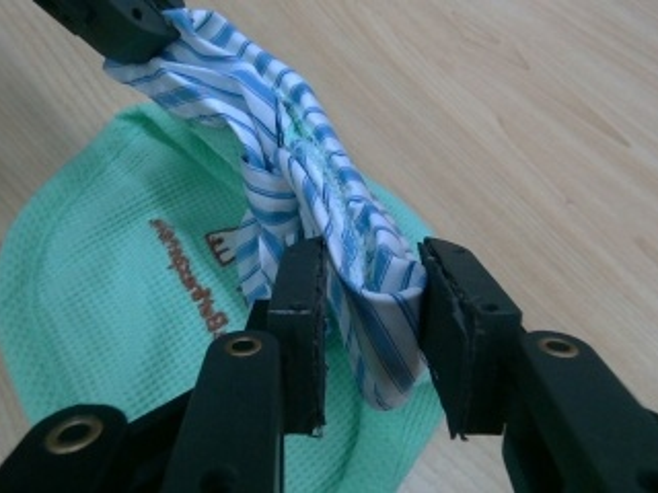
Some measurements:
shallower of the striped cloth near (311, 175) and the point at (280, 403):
The point at (280, 403)
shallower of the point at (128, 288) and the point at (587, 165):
The point at (128, 288)
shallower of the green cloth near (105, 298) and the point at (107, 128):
The green cloth near (105, 298)
